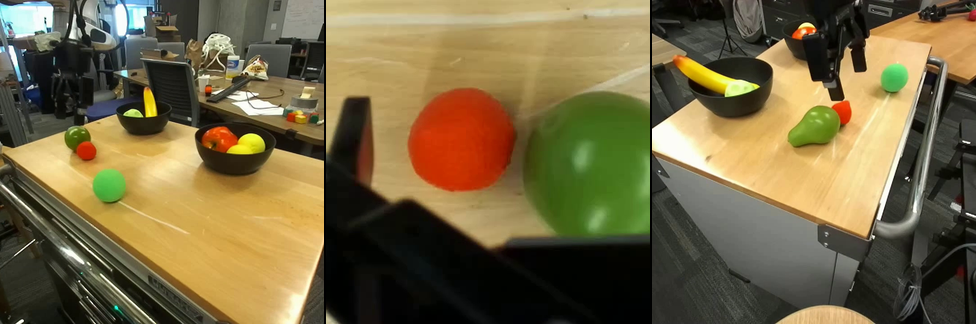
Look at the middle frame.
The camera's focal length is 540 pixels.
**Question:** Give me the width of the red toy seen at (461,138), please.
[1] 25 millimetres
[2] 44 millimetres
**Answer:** 2

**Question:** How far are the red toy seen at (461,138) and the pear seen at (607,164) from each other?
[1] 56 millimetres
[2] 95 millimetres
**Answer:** 1

